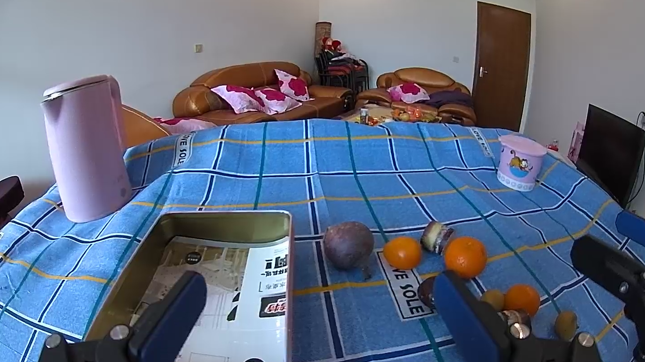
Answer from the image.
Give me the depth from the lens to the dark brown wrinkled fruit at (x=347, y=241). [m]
I'd estimate 0.250 metres.

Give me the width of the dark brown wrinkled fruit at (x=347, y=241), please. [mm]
Roughly 46 millimetres.

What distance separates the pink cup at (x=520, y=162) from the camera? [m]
0.397 metres from the camera.

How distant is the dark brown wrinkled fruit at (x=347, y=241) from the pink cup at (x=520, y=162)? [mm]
Just about 382 millimetres.

